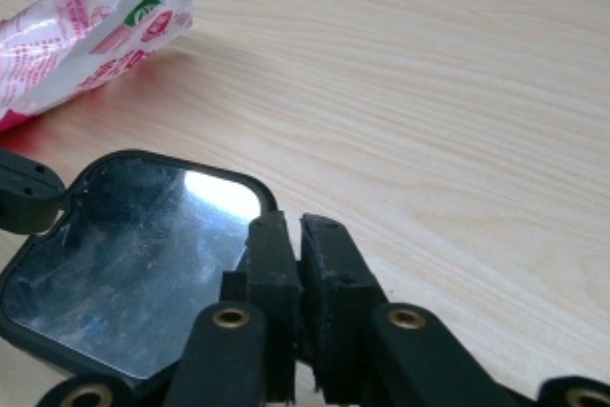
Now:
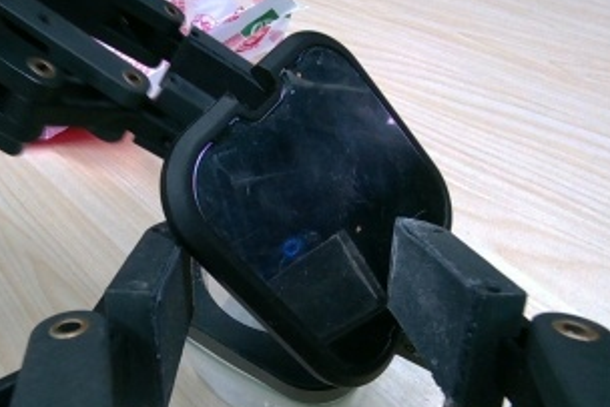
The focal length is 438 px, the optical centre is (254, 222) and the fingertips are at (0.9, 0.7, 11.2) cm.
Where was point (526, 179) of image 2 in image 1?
[444, 138]
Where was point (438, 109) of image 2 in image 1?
[357, 75]
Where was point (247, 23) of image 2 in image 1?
[128, 12]
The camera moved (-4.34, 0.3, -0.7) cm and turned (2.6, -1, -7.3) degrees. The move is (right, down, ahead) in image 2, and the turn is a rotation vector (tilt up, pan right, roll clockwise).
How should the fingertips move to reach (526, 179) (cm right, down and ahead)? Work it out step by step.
Match in image 1: (444, 138)
Lens distortion: small
With the camera's turn undone = (444, 138) rotated by (-2.6, 1, 7.3) degrees = (460, 183)
Shift in x = 460 - 526 = -66 px
Pixels from centre = 460 - 254 = 206 px
Depth = (focal length * move right - pixels from centre * move ahead) / shift = (438 * (-4.34) - 206 * (-0.7)) / (-66) = (-1900.92 - (-144.2)) / (-66) = -1756.72 / (-66) = 26.6 cm
Right of the camera ~ 16.7 cm
Down from the camera ~ -2.6 cm
From the fingertips = (right, down, depth) - fingertips = (16.7, -2.6, 26.6) - (0.9, 0.7, 11.2) = (15.8, -3.3, 15.4) cm
Between the fingers? no
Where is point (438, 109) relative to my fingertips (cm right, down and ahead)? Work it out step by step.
Match in image 1: (357, 75)
Lens distortion: small
With the camera's turn undone = (357, 75) rotated by (-2.6, 1, 7.3) degrees = (380, 111)
Shift in x = 380 - 438 = -58 px
Pixels from centre = 380 - 254 = 126 px
Depth = (focal length * move right - pixels from centre * move ahead) / shift = (438 * (-4.34) - 126 * (-0.7)) / (-58) = (-1900.92 - (-88.2)) / (-58) = -1812.72 / (-58) = 31.3 cm
Right of the camera = (x - centre x) * depth / focal length = (438 - 254) * 31.3 / 438 = 13.1 cm
Down from the camera = (y - centre y) * depth / focal length = (109 - 222) * 31.3 / 438 = -8.1 cm
From the fingertips = (right, down, depth) - fingertips = (13.1, -8.1, 31.3) - (0.9, 0.7, 11.2) = (12.2, -8.8, 20.1) cm
Between the fingers? no
